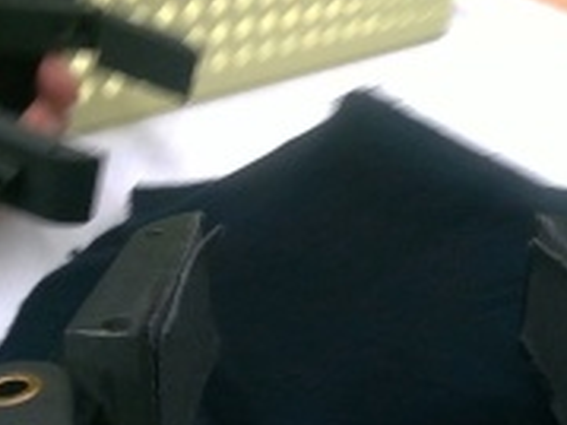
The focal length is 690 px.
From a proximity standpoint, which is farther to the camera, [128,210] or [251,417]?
[128,210]

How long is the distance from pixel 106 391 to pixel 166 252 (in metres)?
0.03

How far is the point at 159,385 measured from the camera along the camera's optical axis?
7.5 cm

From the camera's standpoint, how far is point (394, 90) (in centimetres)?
39.8

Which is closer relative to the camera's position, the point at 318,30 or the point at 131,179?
the point at 131,179

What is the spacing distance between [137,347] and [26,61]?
217 mm

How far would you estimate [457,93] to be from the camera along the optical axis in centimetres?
40.0

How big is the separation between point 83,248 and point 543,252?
21.1 cm

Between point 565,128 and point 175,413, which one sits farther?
point 565,128

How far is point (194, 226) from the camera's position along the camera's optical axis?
10.5 centimetres

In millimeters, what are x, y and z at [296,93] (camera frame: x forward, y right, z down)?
(390, 8, -66)

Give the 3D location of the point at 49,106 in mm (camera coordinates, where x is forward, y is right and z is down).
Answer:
(270, -90, -40)

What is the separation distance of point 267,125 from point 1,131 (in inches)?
7.70

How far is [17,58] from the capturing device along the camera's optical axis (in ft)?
0.85

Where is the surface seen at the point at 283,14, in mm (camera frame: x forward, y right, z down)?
(378, 0, -106)

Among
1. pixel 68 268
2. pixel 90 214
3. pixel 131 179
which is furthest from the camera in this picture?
pixel 131 179

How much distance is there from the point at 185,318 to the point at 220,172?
0.24 m

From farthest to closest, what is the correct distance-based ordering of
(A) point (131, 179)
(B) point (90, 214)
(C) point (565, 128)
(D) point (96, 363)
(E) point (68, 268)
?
1. (C) point (565, 128)
2. (A) point (131, 179)
3. (E) point (68, 268)
4. (B) point (90, 214)
5. (D) point (96, 363)

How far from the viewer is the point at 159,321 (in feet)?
0.25

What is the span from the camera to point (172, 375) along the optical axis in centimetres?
8.1

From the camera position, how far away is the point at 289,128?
0.36m

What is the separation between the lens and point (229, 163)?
0.33 m
